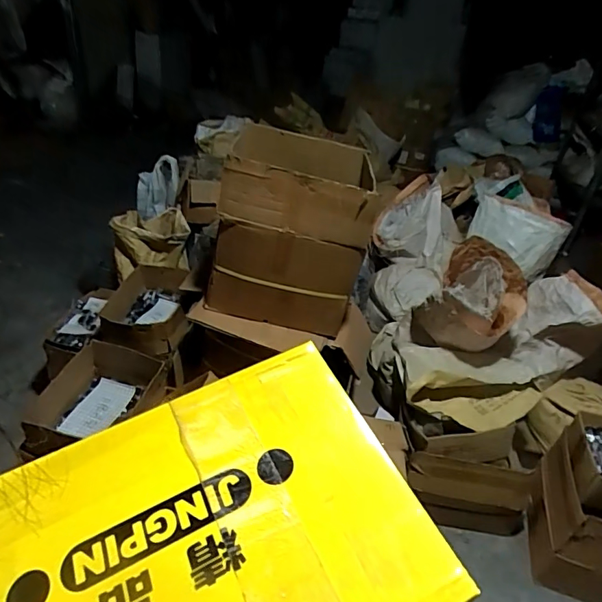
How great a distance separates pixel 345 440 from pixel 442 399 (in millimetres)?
1298

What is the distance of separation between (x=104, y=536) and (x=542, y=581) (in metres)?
1.58

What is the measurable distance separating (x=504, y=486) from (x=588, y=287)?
78.2cm

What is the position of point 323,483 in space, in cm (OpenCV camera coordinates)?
(1.2, 9.7, 24.5)

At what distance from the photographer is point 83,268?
2036 mm

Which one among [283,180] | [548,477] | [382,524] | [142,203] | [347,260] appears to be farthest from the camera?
[142,203]

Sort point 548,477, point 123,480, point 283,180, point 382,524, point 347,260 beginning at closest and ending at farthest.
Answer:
point 382,524 → point 123,480 → point 283,180 → point 347,260 → point 548,477

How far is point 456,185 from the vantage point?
243.2 centimetres

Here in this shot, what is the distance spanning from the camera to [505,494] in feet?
4.50

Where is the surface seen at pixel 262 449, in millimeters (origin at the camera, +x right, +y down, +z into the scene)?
(-22, 84, 262)

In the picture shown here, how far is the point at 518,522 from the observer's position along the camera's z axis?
149.3 cm

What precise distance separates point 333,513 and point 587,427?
1406mm

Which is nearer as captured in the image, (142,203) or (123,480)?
(123,480)

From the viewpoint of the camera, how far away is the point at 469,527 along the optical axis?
4.920ft

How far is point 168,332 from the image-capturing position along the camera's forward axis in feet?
4.58

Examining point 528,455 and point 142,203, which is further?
point 142,203

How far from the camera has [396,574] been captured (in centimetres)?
21.6

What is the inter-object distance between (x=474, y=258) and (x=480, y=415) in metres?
0.51

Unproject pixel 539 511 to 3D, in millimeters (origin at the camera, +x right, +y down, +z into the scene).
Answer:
(712, 628, 1375)

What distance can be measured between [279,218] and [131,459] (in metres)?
0.92

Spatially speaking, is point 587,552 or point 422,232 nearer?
point 587,552

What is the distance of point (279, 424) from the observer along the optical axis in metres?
0.27

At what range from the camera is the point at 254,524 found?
23.6 centimetres
